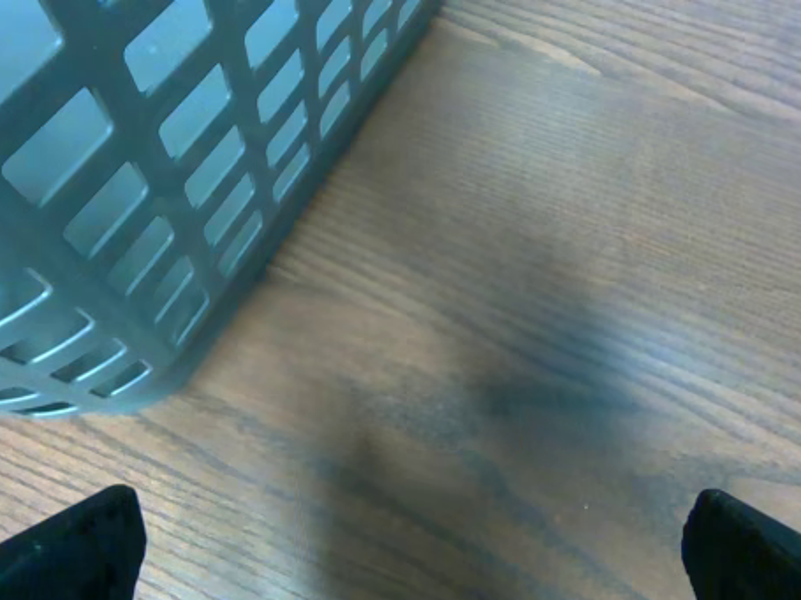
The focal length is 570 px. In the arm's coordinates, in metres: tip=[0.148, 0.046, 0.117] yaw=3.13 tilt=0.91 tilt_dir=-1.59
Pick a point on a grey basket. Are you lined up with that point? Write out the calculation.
Grey basket: pixel (143, 160)
Where the gripper would land if lowered vertically: (399, 561)
Error right in the picture ≈ -0.062 m
Error up in the picture ≈ 0.079 m
Picture right, in the arm's axes = (cos(yaw), sin(yaw)) = (cos(3.13), sin(3.13)) = (-1.000, 0.012)
Picture up, in the arm's axes = (-sin(yaw), cos(yaw)) = (-0.012, -1.000)
Move = error right × picture right + error up × picture up = -0.062 × (-1.000, 0.012) + 0.079 × (-0.012, -1.000) = (0.061, -0.080) m
Target = tip + move = (0.148, 0.046) + (0.061, -0.080) = (0.209, -0.034) m
Length of the move = √(0.061² + (-0.080)²) = 0.101 m
Lined up (within 0.02 m)? 0.101 ≥ 0.02, so no
